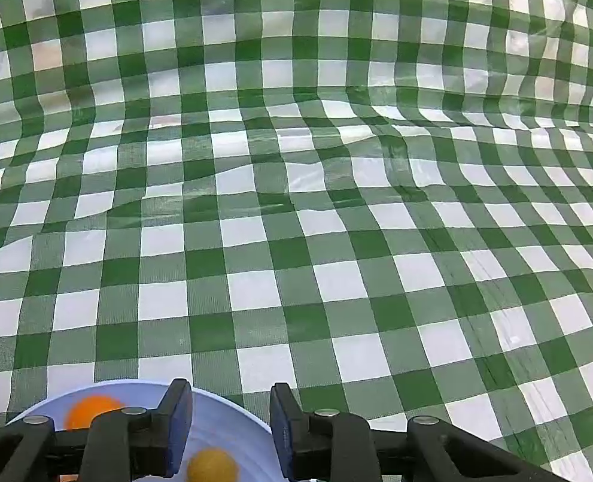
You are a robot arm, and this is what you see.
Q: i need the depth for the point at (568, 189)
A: around 44.2 centimeters
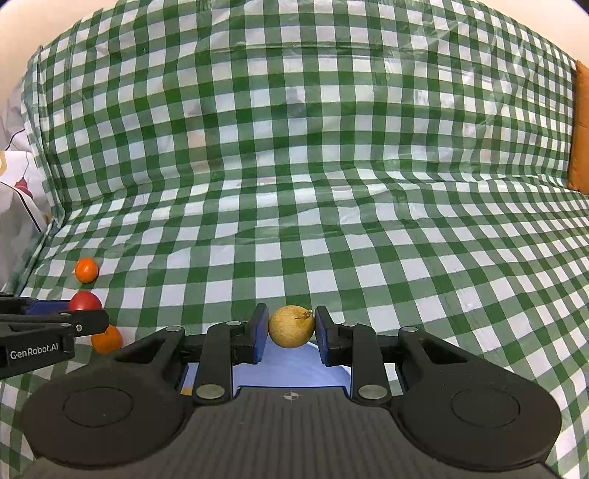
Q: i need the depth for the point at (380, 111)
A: around 45.2 centimeters
